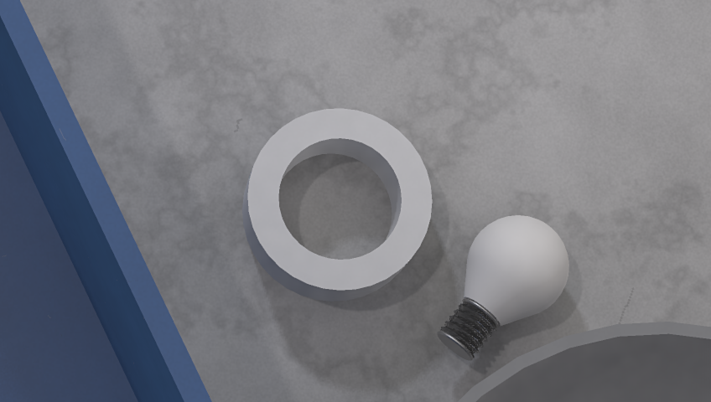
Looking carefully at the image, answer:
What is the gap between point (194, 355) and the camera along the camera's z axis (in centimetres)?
63.4

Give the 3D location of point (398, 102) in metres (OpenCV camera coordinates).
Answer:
(0.012, -0.027, 0.653)

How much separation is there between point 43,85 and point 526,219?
0.16 meters

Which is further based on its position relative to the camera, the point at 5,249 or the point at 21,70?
the point at 5,249

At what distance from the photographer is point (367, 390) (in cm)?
63.7

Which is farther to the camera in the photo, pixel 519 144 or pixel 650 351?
pixel 519 144

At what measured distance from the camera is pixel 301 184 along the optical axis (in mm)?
646

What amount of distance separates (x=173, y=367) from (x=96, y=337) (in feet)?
0.39

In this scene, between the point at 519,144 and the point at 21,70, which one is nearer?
the point at 21,70

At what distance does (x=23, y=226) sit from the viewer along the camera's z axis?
632mm

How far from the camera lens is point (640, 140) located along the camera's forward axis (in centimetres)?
65.9

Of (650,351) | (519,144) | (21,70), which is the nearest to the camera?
(21,70)

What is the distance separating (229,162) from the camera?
0.65 metres

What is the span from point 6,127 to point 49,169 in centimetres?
6.8

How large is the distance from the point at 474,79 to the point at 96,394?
0.437 feet

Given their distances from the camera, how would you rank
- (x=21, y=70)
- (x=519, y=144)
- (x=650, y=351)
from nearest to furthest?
(x=21, y=70) → (x=650, y=351) → (x=519, y=144)

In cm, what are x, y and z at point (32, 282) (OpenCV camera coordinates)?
(-8.4, 2.1, 62.9)

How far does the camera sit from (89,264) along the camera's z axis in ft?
1.92

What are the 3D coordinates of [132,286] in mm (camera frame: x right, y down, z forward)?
(-47, 18, 514)

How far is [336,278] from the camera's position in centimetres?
62.3

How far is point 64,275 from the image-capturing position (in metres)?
0.63

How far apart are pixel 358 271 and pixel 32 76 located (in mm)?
133

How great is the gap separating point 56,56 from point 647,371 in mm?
177
